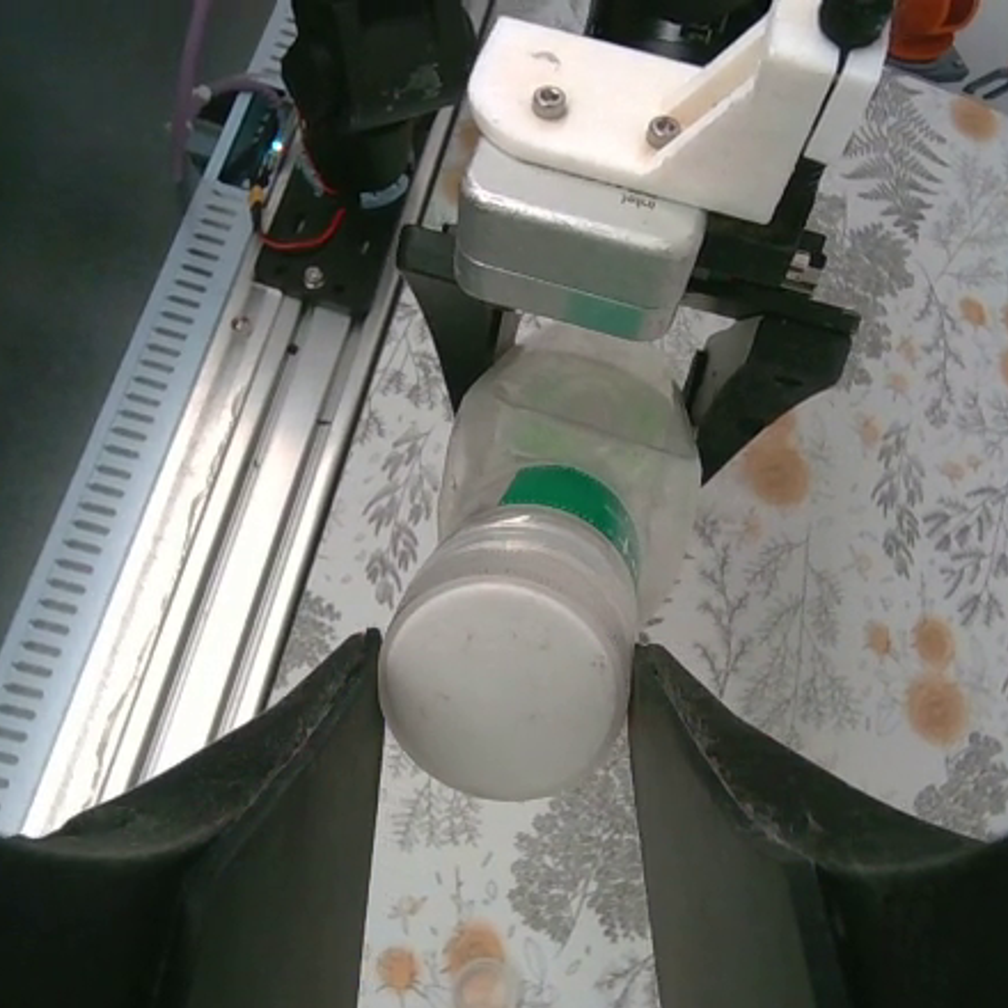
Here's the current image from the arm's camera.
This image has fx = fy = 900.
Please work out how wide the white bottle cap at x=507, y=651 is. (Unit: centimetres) 3.7 centimetres
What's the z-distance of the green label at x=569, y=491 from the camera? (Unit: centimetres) 17.3 centimetres
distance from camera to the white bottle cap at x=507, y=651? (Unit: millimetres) 136 millimetres
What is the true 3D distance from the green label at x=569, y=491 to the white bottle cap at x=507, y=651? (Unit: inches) 1.8 inches
